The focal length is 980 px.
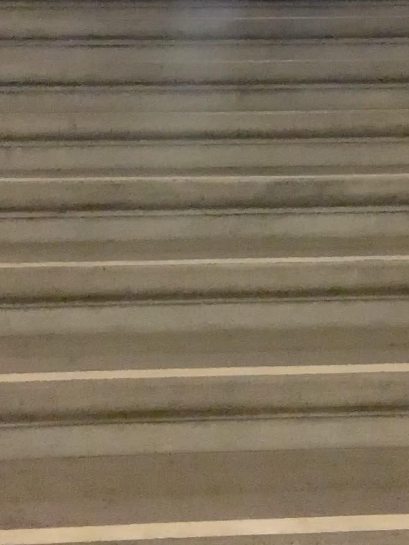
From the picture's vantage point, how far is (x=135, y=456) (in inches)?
70.6

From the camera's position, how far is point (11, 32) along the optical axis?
3.12 meters

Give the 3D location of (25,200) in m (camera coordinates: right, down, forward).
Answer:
(-0.44, -0.18, 2.40)

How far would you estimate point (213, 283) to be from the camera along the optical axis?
2.15 meters

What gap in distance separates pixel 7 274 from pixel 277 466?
0.76 m

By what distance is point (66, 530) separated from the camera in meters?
1.55

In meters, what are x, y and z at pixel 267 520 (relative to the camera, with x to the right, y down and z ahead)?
(0.10, 0.39, 1.55)

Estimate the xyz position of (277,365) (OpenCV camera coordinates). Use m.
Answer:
(0.14, 0.18, 1.93)

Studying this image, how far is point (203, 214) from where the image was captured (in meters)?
2.36

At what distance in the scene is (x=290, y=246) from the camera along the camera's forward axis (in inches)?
89.1

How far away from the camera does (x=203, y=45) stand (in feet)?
10.2

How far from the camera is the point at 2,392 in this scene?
1854 millimetres

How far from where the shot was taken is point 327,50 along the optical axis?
10.1 feet
